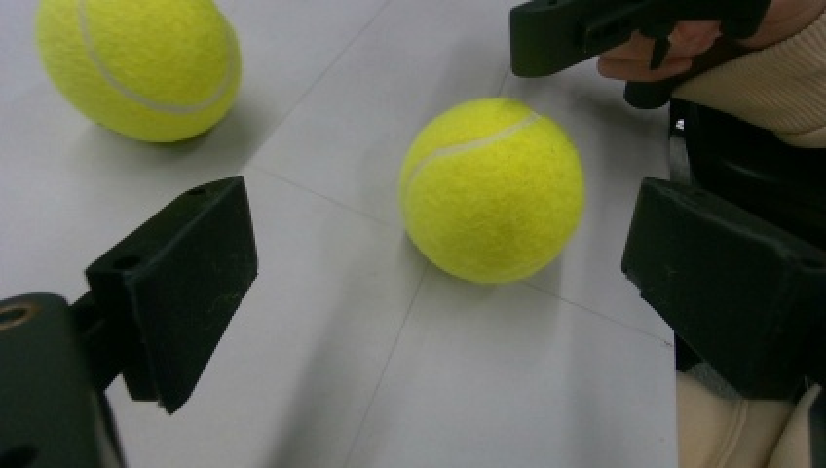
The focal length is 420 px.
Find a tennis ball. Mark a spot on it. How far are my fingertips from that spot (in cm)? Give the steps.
Where the fingertips would meet: at (431, 215), depth ≈ 10.8 cm
Tennis ball: at (491, 186), depth ≈ 12.8 cm
Ahead = object depth − fingertip depth = 12.8 − 10.8 = 2.0 cm
Right of the fingertips ≈ 1.9 cm
Down from the fingertips ≈ -1.0 cm
Total distance = √(ahead² + right² + down²) = √(2.0² + 1.9² + (-1.0)²) = 2.9 cm
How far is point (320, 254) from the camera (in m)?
0.169
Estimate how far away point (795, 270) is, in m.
0.063
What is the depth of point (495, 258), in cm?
13.7
